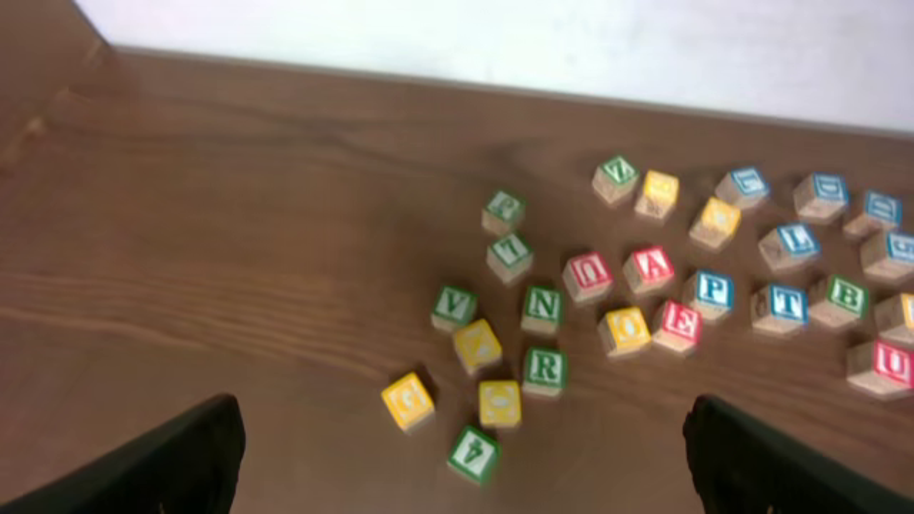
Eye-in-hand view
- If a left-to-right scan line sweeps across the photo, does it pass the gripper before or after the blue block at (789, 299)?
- Before
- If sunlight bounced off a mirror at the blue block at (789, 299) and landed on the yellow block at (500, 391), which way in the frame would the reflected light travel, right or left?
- Left
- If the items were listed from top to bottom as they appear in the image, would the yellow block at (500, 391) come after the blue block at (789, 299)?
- Yes
